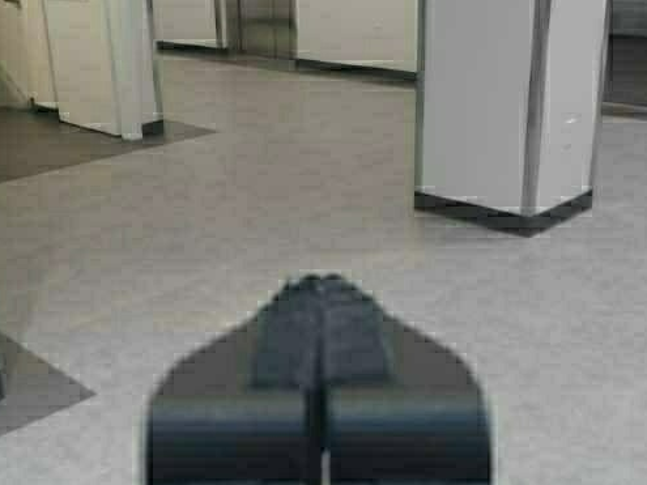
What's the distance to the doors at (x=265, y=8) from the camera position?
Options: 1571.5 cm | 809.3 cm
809.3 cm
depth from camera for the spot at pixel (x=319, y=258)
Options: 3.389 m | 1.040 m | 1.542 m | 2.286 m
3.389 m
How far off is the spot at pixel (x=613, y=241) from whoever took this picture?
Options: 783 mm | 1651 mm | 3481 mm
3481 mm
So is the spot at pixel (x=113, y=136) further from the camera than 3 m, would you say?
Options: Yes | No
Yes
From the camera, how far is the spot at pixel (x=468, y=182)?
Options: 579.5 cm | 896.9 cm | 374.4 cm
374.4 cm
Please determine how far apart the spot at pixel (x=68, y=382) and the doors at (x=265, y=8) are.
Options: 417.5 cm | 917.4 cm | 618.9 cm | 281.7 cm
618.9 cm
